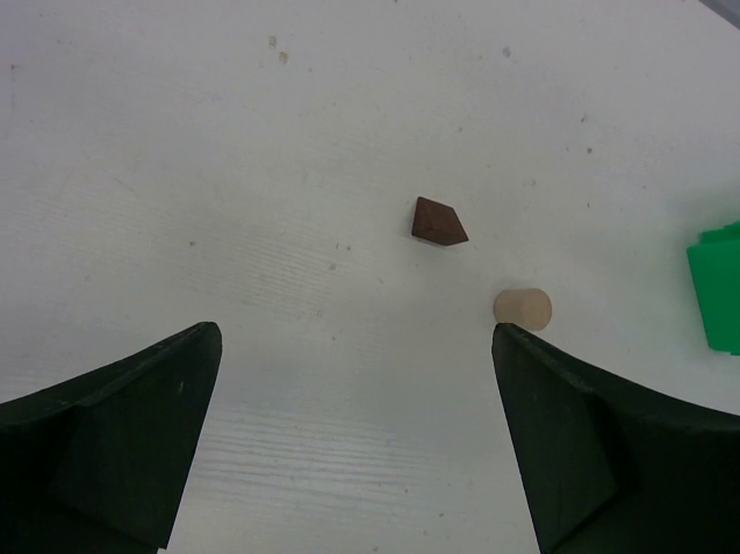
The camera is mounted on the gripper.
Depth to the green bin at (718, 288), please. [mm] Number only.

398

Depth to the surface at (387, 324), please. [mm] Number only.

299

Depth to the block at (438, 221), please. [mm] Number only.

301

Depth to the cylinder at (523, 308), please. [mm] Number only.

307

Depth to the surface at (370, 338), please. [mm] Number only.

294

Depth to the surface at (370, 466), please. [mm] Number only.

289

